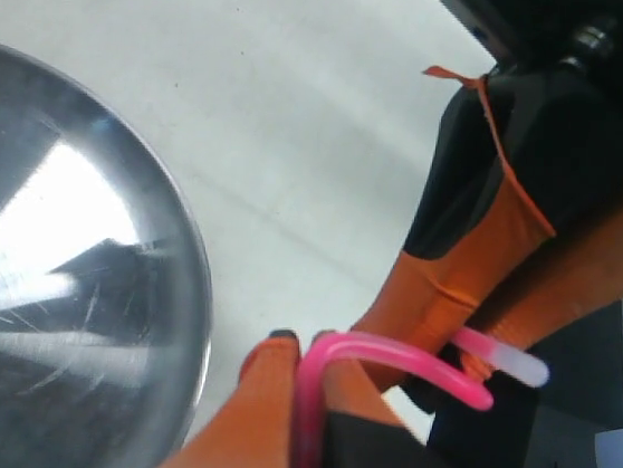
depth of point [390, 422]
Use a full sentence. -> The camera is separated from point [390, 422] by 0.082 metres.
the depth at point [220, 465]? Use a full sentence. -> Point [220, 465] sits 0.068 metres from the camera.
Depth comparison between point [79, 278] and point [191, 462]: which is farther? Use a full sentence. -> Between point [79, 278] and point [191, 462], the object deeper in the scene is point [79, 278].
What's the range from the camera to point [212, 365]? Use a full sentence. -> The camera is separated from point [212, 365] by 0.283 metres.
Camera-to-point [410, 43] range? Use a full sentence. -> The range from the camera to point [410, 43] is 0.397 metres.
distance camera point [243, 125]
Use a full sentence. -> As far as I can tell, point [243, 125] is 0.321 metres from the camera.
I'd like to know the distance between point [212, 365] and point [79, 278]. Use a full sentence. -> Measured in 3D, the distance from point [212, 365] to point [79, 278] is 0.078 metres.
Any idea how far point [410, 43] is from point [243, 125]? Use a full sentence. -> A straight line from point [410, 43] to point [243, 125] would be 0.154 metres long.
